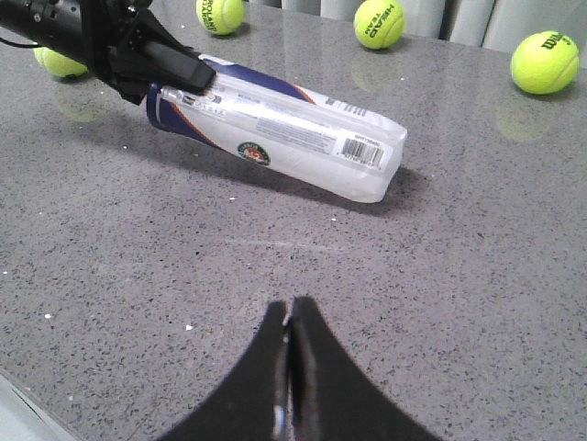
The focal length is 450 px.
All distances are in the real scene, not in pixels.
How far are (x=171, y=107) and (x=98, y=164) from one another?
0.400 feet

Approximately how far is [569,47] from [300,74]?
29.8 cm

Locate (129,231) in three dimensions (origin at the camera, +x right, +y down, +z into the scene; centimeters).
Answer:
(-13.4, 1.8, 37.9)

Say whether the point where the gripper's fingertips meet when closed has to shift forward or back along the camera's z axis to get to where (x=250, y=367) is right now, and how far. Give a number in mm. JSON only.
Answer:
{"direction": "back", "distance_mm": 36}

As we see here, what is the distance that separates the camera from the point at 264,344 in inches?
3.49

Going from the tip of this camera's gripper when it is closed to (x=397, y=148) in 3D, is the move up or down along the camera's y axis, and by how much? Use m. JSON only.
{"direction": "up", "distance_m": 0.079}

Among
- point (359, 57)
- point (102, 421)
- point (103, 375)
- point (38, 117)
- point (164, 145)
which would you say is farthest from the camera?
point (359, 57)

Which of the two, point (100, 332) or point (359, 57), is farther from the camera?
point (359, 57)

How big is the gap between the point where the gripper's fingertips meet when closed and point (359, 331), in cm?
19.8

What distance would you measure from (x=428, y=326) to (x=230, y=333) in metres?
0.13

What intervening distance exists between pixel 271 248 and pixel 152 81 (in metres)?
0.17

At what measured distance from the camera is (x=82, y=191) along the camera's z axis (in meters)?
0.42

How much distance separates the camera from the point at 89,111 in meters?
0.52

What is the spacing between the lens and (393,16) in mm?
578

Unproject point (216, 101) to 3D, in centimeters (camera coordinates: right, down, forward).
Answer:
(-6.0, -8.8, 36.9)

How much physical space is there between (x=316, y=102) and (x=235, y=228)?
124 millimetres

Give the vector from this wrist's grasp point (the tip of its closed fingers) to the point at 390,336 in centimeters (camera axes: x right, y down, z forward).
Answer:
(6.3, 5.2, 18.3)

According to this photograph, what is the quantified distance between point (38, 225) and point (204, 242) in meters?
0.15

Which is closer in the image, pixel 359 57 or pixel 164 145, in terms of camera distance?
pixel 164 145

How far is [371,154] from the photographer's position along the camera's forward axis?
1.129ft

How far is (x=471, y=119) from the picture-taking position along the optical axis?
1.603ft

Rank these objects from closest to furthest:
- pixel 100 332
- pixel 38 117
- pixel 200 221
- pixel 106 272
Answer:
pixel 100 332 → pixel 106 272 → pixel 200 221 → pixel 38 117

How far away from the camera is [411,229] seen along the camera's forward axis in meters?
0.37

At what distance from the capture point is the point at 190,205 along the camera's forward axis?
0.40 m

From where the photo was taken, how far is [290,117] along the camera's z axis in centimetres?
36.9

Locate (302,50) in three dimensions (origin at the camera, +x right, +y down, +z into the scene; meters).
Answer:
(0.016, -0.219, 0.626)

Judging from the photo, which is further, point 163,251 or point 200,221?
point 200,221
